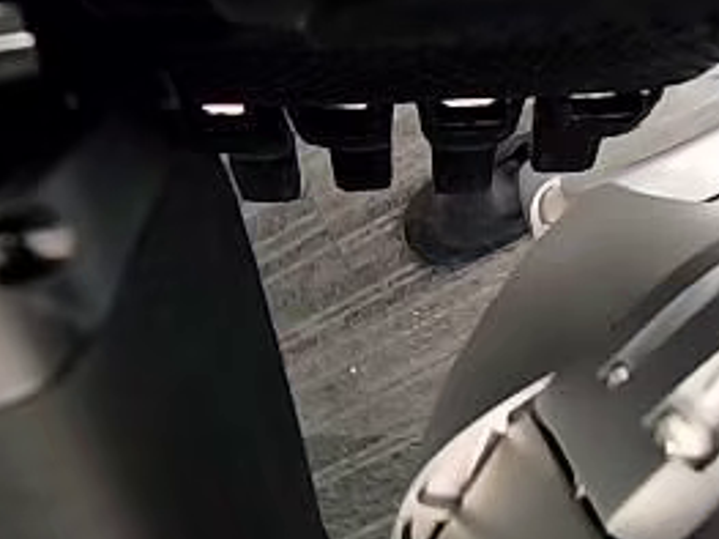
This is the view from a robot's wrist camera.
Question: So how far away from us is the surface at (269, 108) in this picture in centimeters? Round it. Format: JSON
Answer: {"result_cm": 9}

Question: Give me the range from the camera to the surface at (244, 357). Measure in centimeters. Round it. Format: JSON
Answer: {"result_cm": 7}

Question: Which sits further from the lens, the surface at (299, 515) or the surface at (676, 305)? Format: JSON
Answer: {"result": "surface at (676, 305)"}

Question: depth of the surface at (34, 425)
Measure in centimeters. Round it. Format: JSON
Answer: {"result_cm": 5}

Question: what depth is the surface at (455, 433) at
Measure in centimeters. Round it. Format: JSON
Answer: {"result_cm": 15}

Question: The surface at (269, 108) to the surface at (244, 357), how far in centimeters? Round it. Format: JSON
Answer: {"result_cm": 3}

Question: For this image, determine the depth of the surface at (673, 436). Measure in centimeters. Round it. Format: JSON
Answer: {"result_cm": 10}

